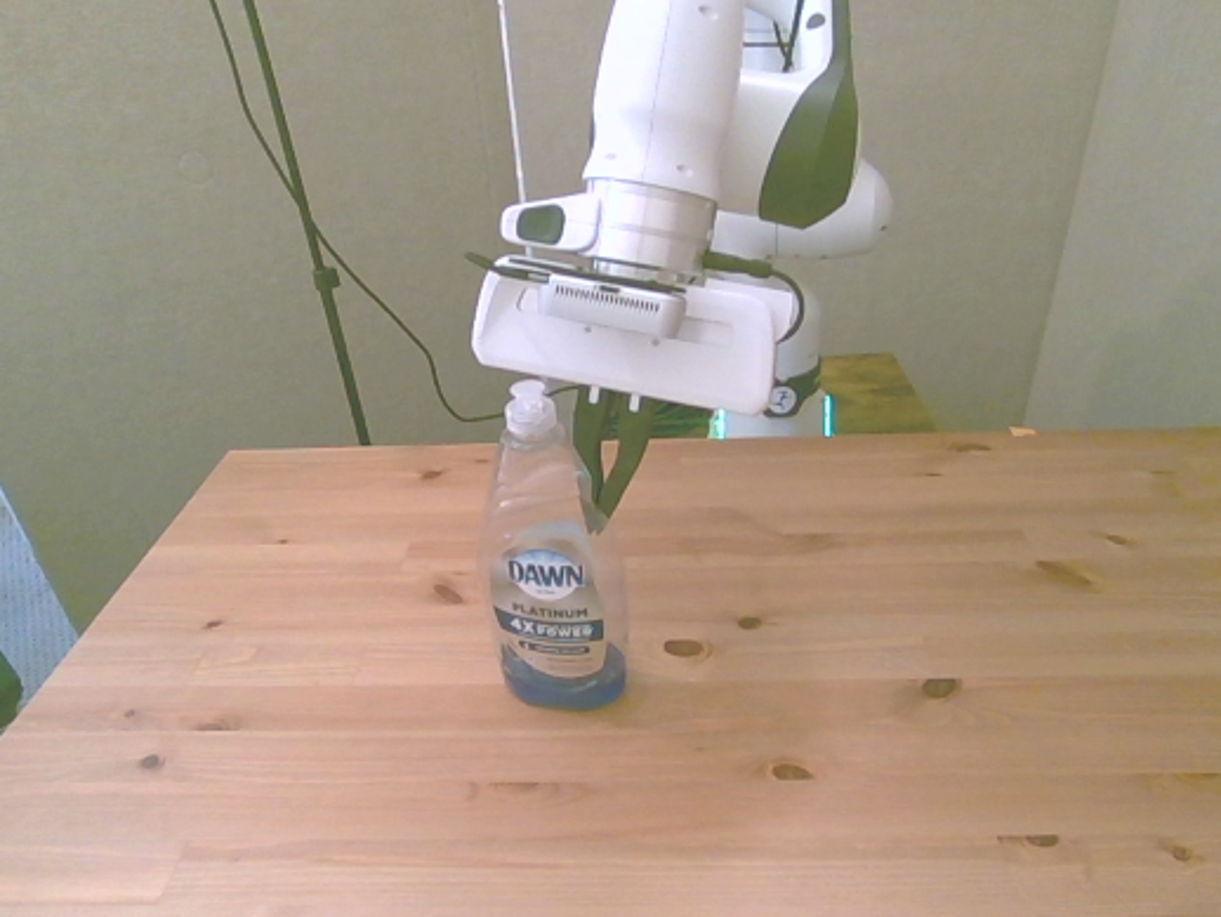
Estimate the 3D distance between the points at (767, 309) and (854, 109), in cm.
16.1
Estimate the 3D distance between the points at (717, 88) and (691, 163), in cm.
4.4
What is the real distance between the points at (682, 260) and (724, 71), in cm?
10.7
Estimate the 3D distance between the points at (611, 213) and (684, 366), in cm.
10.1
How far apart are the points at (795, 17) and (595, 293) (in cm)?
28.1
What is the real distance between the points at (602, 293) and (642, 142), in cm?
9.1
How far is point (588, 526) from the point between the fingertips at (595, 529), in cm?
1.2
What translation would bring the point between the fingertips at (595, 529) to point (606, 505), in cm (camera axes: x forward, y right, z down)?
-1.6, 0.8, -1.6
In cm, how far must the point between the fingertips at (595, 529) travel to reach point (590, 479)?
3.7
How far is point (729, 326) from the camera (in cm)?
56.4
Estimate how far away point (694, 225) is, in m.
0.546
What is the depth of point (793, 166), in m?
0.598
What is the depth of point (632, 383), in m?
0.580
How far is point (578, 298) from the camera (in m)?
0.579
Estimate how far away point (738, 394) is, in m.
0.568
